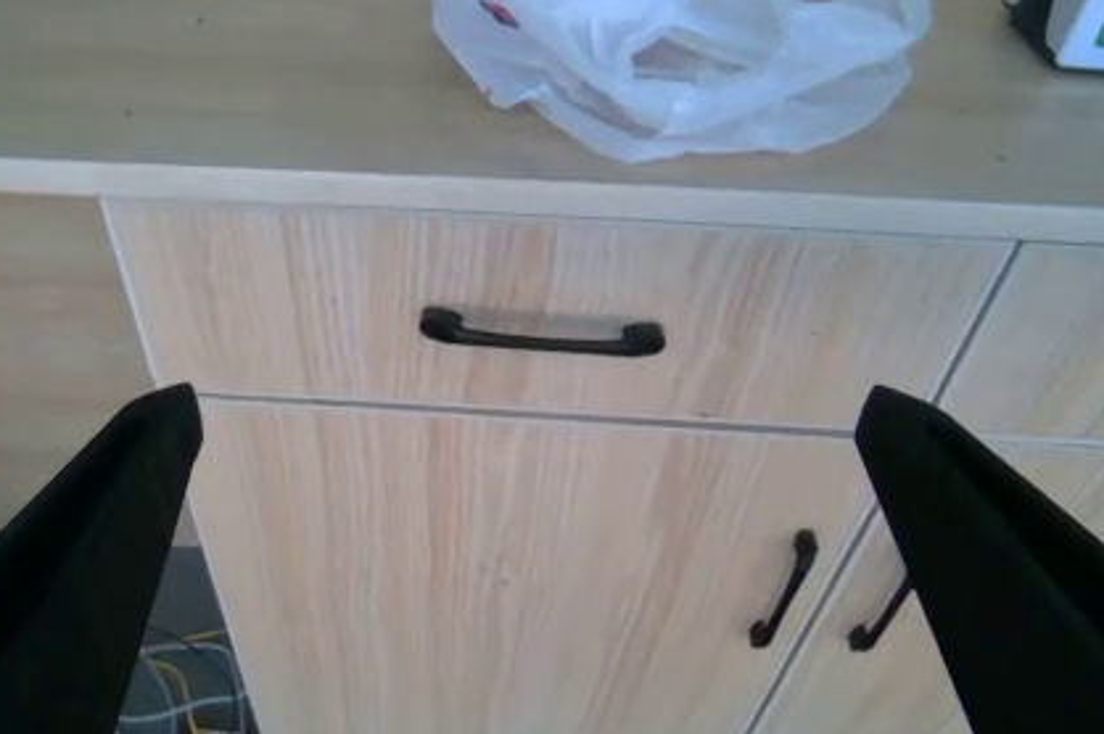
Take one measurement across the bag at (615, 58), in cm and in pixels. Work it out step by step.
True span: about 21.5 cm
Edge pixels: (455, 58), (904, 58)
Span in the image = 904 - 455 = 449 px
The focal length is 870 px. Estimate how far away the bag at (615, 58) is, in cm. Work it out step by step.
Depth = focal length * true span / span in the image = 870 * 21.5 / 449 = 41.7 cm
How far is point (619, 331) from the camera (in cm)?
46.5
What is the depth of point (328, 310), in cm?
46.3
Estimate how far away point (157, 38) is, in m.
0.52
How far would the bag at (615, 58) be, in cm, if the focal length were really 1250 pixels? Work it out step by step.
Depth = focal length * true span / span in the image = 1250 * 21.5 / 449 = 59.9 cm
